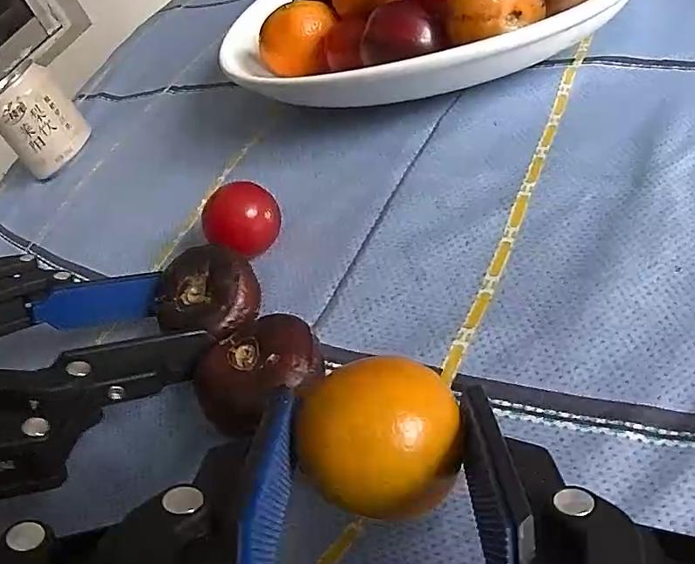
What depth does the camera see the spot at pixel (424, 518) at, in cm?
12.6
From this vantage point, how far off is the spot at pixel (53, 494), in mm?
179
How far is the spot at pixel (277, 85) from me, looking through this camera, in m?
0.228
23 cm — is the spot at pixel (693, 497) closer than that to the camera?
Yes
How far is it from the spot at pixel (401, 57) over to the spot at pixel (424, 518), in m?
0.178
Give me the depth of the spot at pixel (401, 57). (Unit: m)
0.214
